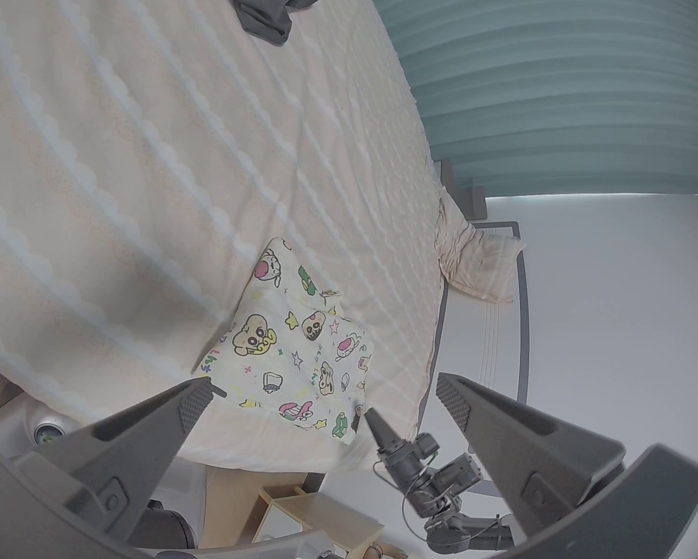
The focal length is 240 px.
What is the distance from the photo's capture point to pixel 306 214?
1.160 ft

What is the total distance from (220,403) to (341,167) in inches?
16.74

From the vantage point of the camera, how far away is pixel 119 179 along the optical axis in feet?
0.462

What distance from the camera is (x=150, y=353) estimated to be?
0.174 m

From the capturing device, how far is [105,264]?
0.139 meters

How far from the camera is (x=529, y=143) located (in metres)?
1.195

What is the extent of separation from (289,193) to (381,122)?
47.6 centimetres

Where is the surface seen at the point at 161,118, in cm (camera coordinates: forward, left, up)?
(16.2, 18.1, 15.7)

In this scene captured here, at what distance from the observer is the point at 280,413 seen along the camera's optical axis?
0.944 ft

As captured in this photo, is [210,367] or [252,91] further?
[252,91]

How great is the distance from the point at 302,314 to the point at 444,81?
4.939ft

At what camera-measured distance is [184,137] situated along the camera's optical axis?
0.187 meters

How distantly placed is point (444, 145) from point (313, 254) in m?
1.542

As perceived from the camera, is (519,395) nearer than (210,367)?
No

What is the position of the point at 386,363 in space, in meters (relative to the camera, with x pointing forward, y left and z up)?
(0.645, -0.104, -0.230)

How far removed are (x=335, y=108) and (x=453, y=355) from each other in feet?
3.660

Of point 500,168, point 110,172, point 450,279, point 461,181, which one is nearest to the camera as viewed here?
point 110,172

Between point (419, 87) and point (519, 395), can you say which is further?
point (419, 87)

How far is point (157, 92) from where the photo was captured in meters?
0.152

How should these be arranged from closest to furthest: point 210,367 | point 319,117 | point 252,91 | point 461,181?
point 210,367 → point 252,91 → point 319,117 → point 461,181

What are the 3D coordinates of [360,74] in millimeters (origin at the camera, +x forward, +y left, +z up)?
(508, -43, 538)

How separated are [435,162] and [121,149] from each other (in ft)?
6.050

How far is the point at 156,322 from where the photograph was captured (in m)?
0.180
